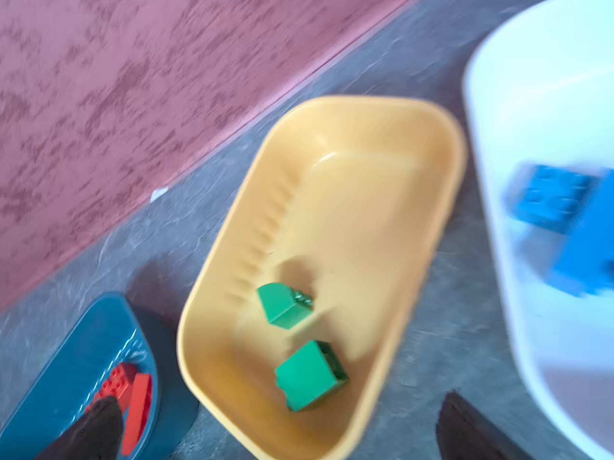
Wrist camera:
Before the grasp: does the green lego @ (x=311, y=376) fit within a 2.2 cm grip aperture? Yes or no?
no
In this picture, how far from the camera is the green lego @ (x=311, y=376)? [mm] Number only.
229
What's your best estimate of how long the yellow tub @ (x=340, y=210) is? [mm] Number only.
243
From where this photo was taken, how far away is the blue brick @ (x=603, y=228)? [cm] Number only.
17.4
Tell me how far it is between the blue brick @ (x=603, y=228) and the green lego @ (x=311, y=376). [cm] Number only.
18.8
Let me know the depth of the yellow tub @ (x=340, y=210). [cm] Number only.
30.0
